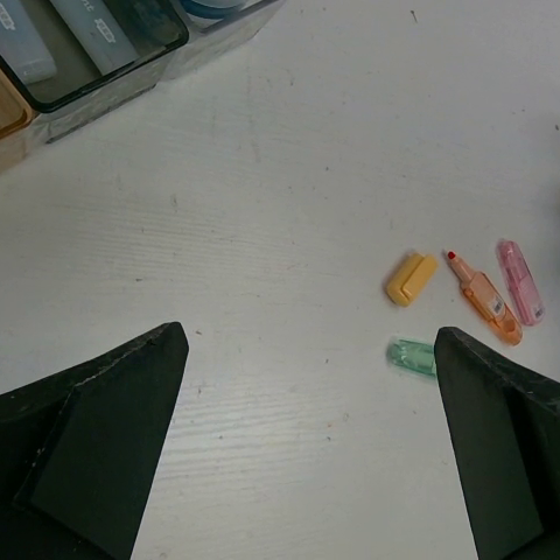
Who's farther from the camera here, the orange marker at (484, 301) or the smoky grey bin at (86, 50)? orange marker
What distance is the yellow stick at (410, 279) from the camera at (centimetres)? 35
